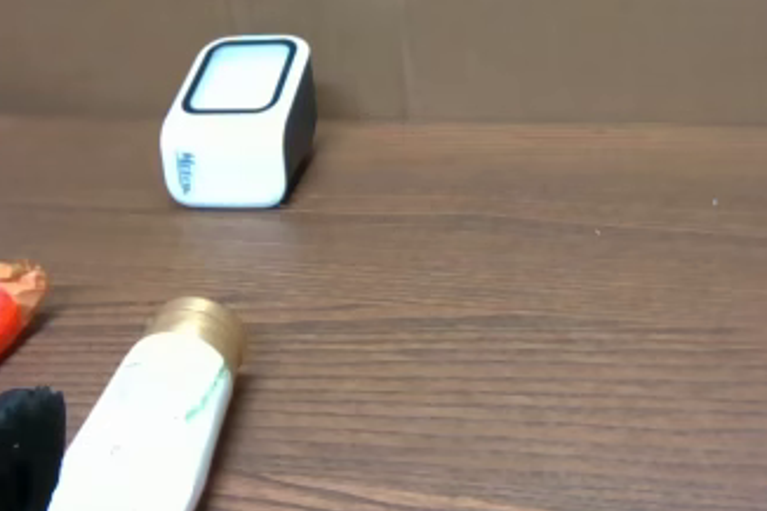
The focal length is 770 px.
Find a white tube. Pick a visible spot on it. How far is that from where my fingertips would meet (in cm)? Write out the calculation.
Where the fingertips would meet: pixel (422, 432), depth: about 9.5 cm
White tube: pixel (135, 465), depth: about 29.0 cm
Forward = object depth - fingertip depth = 29.0 - 9.5 = 19.5 cm
Right of the fingertips: about -11.0 cm
Down from the fingertips: about 8.5 cm
Straight-line distance = sqrt(forward^2 + right^2 + down^2) = sqrt(19.5^2 + (-11.0)^2 + 8.5^2) = 23.9 cm
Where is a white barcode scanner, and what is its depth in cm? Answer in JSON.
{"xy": [238, 123], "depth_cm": 52.3}
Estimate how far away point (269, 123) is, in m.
0.522
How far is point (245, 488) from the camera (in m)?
0.319
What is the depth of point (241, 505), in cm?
31.2
